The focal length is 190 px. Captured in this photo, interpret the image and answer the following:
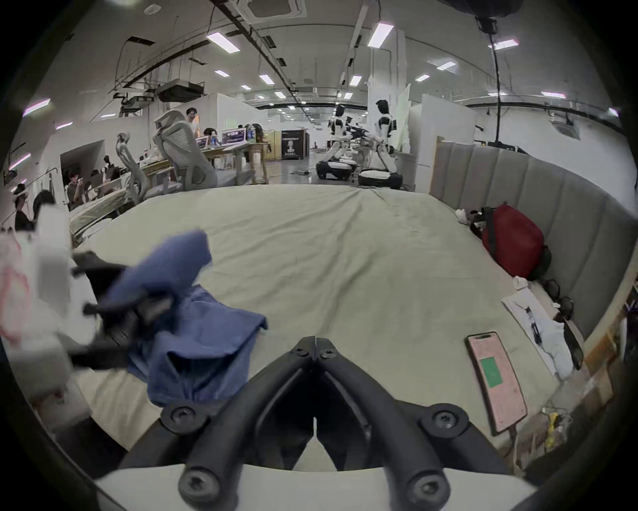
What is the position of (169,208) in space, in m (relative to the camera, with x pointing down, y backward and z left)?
(-0.234, -0.725, 0.736)

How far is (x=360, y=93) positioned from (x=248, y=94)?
435.5cm

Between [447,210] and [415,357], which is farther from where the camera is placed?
[447,210]

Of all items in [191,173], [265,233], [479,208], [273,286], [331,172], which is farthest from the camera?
[331,172]

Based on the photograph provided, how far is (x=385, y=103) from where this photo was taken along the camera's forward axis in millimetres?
2181

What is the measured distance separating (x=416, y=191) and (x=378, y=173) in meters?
0.733

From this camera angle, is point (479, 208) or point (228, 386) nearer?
point (228, 386)

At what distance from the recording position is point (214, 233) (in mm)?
487

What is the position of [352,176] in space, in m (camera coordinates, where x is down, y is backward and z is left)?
(-1.652, -3.688, -0.688)

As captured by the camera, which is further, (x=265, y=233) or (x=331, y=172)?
(x=331, y=172)

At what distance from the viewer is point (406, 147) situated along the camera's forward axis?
2.867 metres

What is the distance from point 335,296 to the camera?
0.996ft

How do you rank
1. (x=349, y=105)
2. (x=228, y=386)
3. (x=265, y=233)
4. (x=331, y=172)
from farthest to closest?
(x=349, y=105)
(x=331, y=172)
(x=265, y=233)
(x=228, y=386)

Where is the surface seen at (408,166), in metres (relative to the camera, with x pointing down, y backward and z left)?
(-1.625, -2.942, -1.629)

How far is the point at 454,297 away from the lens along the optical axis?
296 mm

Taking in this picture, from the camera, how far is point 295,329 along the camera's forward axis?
0.816ft

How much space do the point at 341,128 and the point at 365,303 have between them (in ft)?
12.250

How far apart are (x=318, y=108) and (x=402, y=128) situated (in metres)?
4.669

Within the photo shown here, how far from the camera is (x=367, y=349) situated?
0.733 ft

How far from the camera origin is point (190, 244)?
0.523ft

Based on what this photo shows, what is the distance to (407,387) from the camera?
0.176 m

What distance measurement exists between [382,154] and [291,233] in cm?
285.8

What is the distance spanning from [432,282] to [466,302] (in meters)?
0.082
